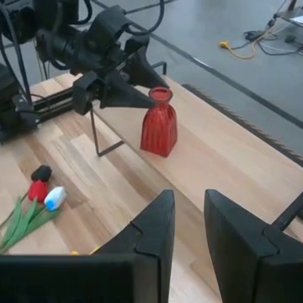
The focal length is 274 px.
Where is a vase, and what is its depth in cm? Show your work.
Pixel: (158, 126)
Edges: (157, 154), (163, 86)
Size in pixels = √((163 − 157)² + (154 − 86)²) = 68 px
Physical size ≈ 11.4 cm
Depth = focal length × physical size / size in pixels = 274 × 11.4 / 68 = 45.9 cm
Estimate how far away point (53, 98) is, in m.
0.779
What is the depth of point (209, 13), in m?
3.384
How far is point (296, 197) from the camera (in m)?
0.426
